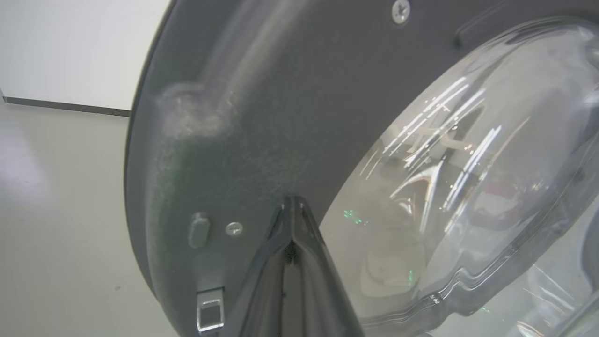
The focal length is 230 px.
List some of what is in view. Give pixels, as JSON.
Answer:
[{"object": "white wall", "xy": [70, 47]}]

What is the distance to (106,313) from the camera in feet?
1.464

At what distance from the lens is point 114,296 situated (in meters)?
0.462

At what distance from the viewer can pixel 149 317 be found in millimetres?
463
